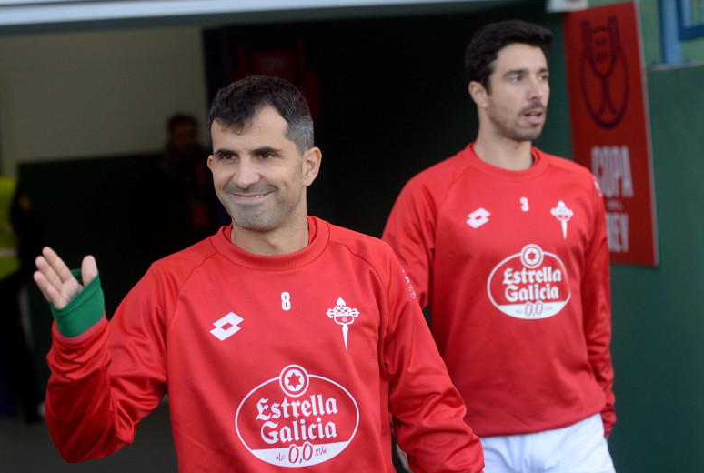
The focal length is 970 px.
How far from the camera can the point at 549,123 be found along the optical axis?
4.02 metres

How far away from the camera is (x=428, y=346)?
219 cm

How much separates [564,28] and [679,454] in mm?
1666

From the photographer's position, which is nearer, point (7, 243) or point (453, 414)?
point (453, 414)

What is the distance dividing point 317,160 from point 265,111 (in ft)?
0.70

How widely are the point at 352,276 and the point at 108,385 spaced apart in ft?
1.91

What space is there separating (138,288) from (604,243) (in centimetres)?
159

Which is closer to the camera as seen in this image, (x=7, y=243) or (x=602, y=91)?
(x=602, y=91)

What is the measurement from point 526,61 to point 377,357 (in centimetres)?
123

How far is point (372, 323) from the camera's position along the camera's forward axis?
82.7 inches

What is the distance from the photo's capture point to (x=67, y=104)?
285 inches

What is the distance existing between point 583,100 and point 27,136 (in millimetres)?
4732

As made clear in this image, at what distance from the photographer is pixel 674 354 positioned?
355 centimetres

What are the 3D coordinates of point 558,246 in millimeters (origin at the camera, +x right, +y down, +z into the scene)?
(609, 31, 2870)

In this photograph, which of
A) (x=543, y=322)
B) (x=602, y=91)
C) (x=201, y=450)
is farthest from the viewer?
(x=602, y=91)

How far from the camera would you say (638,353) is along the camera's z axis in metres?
3.74

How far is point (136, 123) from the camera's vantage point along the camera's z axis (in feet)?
24.3

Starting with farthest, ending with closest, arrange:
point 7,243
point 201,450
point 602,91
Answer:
point 7,243
point 602,91
point 201,450

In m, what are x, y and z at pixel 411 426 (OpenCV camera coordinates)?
(0.13, 0.42, 2.17)

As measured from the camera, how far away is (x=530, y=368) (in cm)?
284

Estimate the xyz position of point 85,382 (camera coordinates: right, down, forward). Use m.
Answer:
(-0.48, 0.26, 1.75)

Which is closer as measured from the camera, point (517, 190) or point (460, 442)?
point (460, 442)

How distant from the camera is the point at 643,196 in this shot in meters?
3.63
